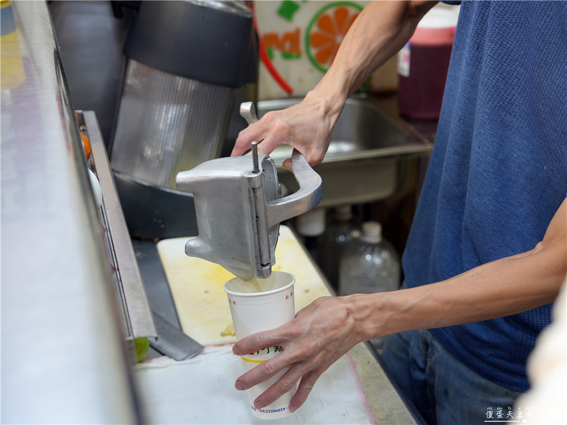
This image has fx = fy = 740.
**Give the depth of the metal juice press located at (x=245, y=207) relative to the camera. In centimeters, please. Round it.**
80 centimeters

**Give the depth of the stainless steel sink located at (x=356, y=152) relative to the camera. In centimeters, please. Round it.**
164 centimeters

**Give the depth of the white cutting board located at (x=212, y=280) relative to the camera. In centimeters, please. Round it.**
121 centimeters

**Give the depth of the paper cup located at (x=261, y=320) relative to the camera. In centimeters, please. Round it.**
85 centimeters

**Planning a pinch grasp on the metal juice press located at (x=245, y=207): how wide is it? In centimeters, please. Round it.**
13 centimeters

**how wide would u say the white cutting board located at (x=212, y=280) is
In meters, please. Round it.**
0.24 meters

